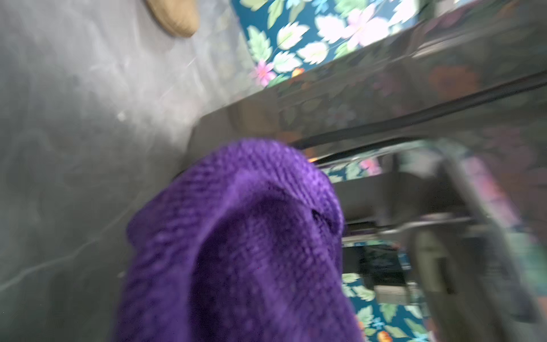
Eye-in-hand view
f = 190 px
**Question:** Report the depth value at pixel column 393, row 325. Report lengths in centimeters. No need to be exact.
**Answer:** 65 centimeters.

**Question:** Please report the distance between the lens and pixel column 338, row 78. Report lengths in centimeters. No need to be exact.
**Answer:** 15 centimeters.

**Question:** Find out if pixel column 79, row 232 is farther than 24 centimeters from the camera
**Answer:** No.

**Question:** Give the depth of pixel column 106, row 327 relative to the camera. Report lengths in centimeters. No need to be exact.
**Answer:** 11 centimeters.

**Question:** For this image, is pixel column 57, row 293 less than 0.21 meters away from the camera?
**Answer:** Yes.

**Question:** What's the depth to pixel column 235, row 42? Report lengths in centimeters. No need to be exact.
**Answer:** 40 centimeters.

